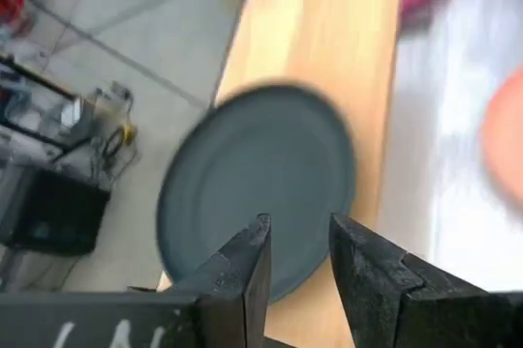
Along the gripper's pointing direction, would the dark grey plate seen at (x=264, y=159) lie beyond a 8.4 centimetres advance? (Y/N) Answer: Y.
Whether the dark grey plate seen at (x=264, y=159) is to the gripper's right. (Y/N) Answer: N.
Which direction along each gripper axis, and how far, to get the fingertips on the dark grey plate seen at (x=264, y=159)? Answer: Left by 1.9 centimetres / down by 2.4 centimetres / forward by 16.4 centimetres.
